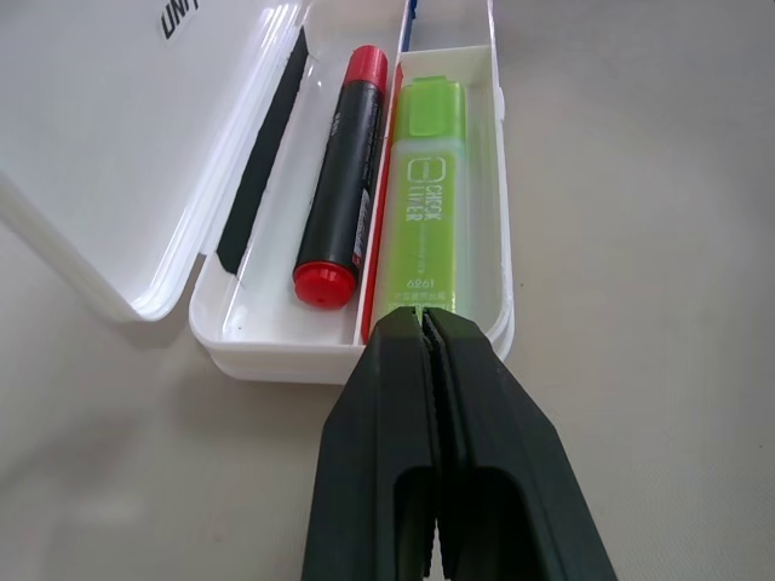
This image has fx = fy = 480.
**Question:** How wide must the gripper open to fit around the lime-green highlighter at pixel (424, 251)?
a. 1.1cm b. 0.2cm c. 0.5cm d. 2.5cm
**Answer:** d

